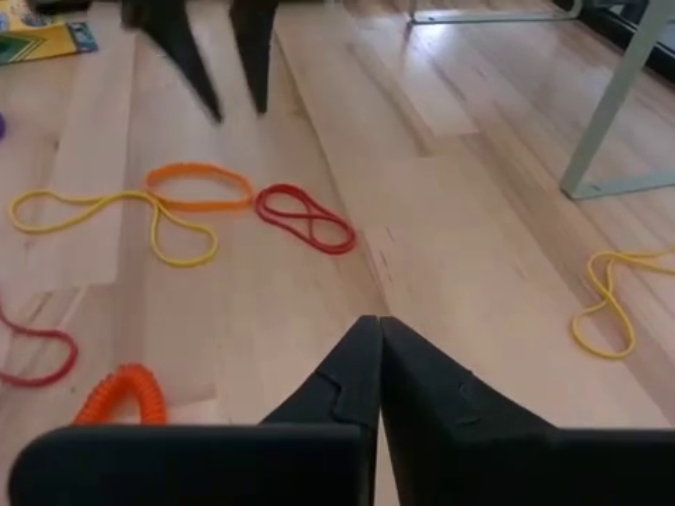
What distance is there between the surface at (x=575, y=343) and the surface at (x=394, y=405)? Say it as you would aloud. Eight inches.
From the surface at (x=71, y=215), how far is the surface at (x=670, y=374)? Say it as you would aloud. Fourteen inches.
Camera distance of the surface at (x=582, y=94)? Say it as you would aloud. Seventeen inches.
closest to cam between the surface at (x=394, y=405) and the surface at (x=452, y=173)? The surface at (x=394, y=405).
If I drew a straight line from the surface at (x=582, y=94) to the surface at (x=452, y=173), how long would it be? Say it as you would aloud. Eight inches.
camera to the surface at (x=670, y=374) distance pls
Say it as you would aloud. Nine inches.
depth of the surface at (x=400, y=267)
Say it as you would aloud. Ten inches.
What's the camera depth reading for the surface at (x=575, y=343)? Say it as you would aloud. Nine inches.
